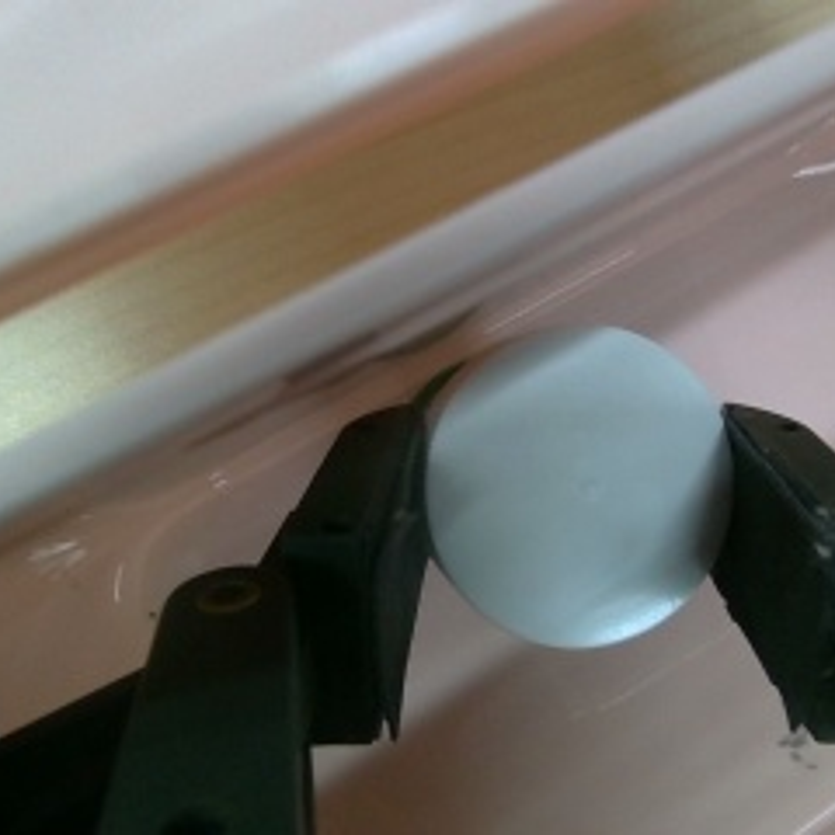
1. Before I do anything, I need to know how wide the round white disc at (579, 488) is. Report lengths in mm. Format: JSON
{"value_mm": 38}
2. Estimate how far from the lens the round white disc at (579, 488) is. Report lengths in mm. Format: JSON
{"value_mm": 93}
